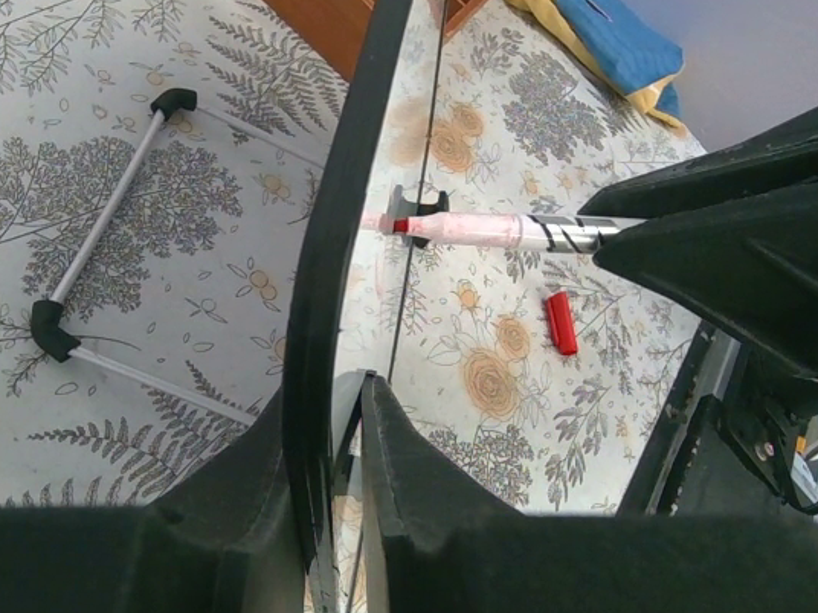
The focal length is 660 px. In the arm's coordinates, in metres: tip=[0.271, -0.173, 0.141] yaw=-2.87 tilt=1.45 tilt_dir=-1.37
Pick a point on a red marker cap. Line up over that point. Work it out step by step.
Red marker cap: at (556, 304)
Spot straight below the gripper: (167, 514)
Offset right in the image: about 0.228 m
Offset up in the image: about 0.161 m
Image right, in the arm's axes = (cos(yaw), sin(yaw)) = (cos(-2.87), sin(-2.87)) = (-0.963, -0.268)
Image up, in the arm's axes = (-sin(yaw), cos(yaw)) = (0.268, -0.963)
Move = offset right * image right + offset up * image up = 0.228 * (-0.963, -0.268) + 0.161 * (0.268, -0.963) = (-0.176, -0.216) m
Target = tip + move = (0.271, -0.173) + (-0.176, -0.216) = (0.095, -0.389) m
Distance to move = sqrt((-0.176)^2 + (-0.216)^2) = 0.279 m
Lined up before the move (within 0.02 m)? 0.279 >= 0.02, so no
